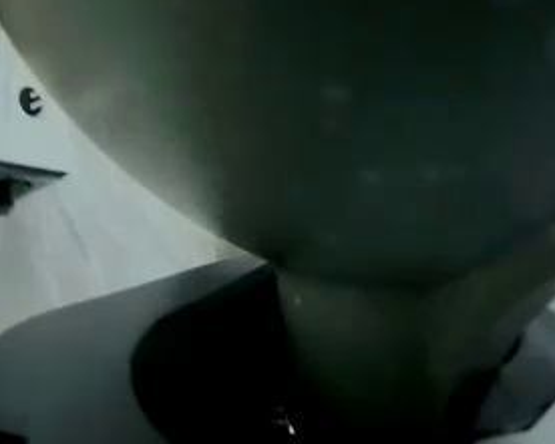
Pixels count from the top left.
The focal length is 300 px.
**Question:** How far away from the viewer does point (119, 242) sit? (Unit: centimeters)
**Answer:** Approximately 40.6 cm.

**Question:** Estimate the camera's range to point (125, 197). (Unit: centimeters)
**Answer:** Approximately 42.7 cm.

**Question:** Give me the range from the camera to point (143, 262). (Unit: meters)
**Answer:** Approximately 0.444 m.

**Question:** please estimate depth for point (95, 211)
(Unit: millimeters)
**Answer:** Approximately 369 mm.

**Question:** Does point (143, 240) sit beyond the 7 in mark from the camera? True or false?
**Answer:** True.

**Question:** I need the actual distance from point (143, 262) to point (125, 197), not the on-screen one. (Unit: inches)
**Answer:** Approximately 3.5 in.

